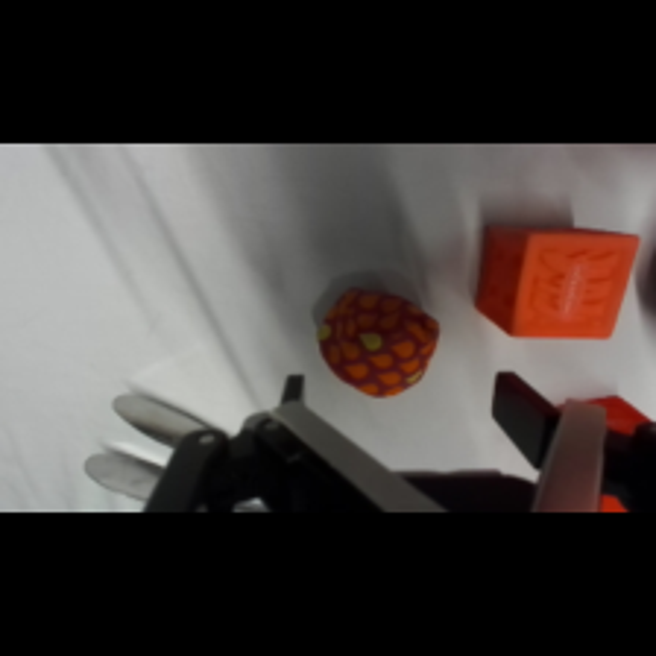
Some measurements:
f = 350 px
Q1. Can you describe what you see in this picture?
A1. My black gripper is over a white surface with a round patterned ball, orange-red blocks and a pair of rounded metal utensil ends at the lower left.

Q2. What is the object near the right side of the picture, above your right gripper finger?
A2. It is an orange block with a raised design on its face.

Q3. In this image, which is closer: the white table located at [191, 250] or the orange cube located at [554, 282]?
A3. orange cube

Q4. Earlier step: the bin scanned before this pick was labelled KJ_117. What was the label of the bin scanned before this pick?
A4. It was KJ_117.

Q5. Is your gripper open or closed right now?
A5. My gripper is open, with its fingers spread apart.

